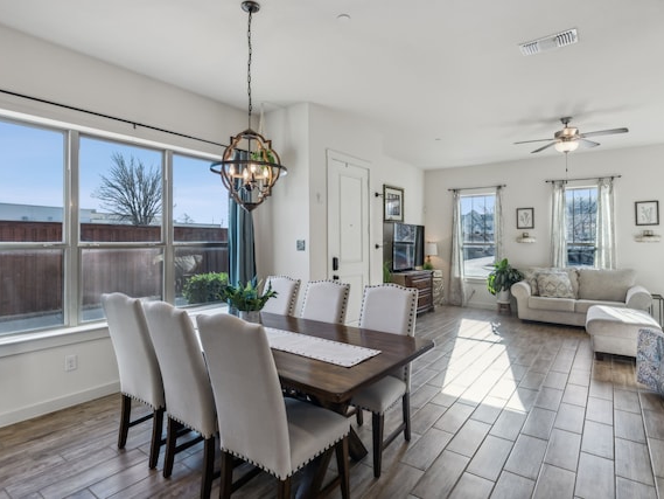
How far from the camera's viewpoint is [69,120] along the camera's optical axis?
295 centimetres

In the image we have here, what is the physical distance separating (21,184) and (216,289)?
195 cm

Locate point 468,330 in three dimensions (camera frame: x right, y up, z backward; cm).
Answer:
(204, -120, -554)

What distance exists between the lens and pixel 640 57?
3066mm

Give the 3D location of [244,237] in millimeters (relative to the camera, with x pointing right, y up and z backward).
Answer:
(-981, 130, -4166)

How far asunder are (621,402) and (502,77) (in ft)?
9.84

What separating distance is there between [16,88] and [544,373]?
516cm

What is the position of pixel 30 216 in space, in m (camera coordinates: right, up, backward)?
(-2.37, 0.26, -2.93)

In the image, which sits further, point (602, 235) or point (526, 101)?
point (602, 235)

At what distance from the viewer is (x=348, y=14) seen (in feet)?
8.18

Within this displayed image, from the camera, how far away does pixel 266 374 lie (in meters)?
1.48

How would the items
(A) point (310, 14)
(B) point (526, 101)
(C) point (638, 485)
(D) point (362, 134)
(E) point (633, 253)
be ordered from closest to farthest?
1. (C) point (638, 485)
2. (A) point (310, 14)
3. (B) point (526, 101)
4. (D) point (362, 134)
5. (E) point (633, 253)

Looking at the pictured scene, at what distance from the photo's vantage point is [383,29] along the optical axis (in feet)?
8.80

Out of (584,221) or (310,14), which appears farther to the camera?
(584,221)

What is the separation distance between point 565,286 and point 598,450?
4.12m

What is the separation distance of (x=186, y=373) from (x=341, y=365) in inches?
30.5

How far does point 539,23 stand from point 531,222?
4.89 metres

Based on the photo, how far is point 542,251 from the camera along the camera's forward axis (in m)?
6.73

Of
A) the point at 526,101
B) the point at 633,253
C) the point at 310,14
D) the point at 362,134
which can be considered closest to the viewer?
the point at 310,14

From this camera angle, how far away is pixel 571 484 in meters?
2.02

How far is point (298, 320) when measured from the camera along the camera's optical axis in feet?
9.40

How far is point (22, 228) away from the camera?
2.89 metres

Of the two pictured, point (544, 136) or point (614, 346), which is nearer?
point (614, 346)
